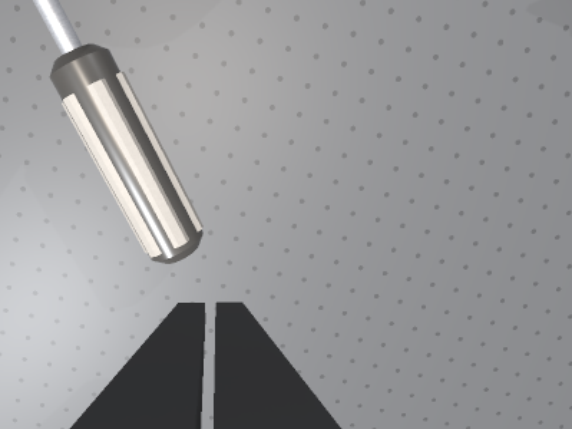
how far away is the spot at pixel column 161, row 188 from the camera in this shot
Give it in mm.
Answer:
124 millimeters.
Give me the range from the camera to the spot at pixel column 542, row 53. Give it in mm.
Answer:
149 millimeters.
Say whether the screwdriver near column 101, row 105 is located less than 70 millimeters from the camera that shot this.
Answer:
No.
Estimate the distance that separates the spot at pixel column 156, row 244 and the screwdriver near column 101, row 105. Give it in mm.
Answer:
41 millimeters.
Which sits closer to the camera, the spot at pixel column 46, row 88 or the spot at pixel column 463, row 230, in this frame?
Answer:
The spot at pixel column 46, row 88.
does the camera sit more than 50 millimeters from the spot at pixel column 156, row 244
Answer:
Yes.
